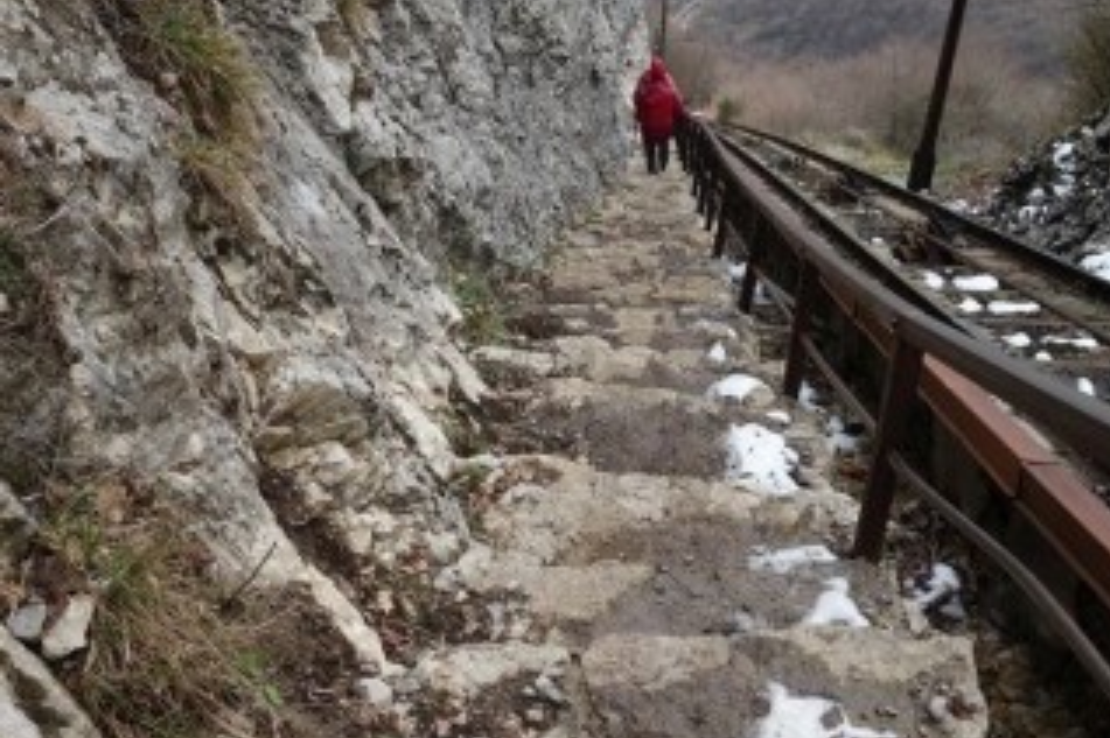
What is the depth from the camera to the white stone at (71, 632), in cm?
243.6
